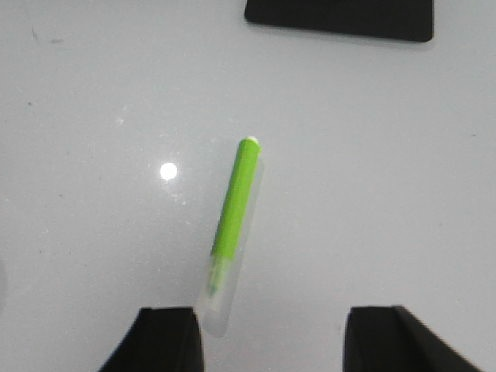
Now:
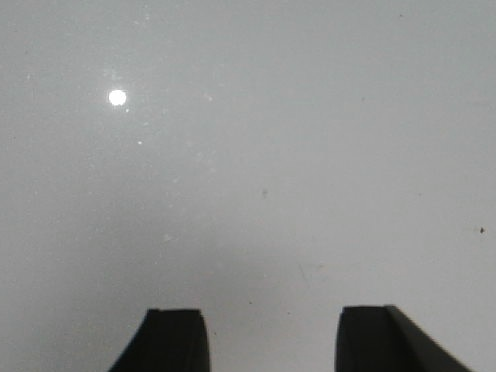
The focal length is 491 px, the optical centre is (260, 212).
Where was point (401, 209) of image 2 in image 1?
[490, 349]
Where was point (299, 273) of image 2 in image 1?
out of view
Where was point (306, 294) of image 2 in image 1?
out of view
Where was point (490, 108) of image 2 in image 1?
out of view
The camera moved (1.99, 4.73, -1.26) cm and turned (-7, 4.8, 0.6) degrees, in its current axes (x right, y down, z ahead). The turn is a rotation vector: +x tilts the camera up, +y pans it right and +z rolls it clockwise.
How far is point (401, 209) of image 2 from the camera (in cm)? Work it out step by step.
Same point in image 1: (490, 349)
Lens distortion: small
Corrected for the turn = (490, 349) rotated by (7, -4.8, -0.6) degrees = (438, 281)
Parallax in y = 281 - 209 = 72 px
Pixels from centre = 281 - 212 = 69 px
Depth = (focal length * move down - pixels from centre * move ahead) / parallax = (491 * 4.73 - 69 * (-1.26)) / 72 = (2322.43 - (-86.94)) / 72 = 2409.37 / 72 = 33.5 cm
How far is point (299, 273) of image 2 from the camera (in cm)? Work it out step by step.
Same point in image 1: out of view, so can't triangulate
Depth by eye: about 32.3 cm
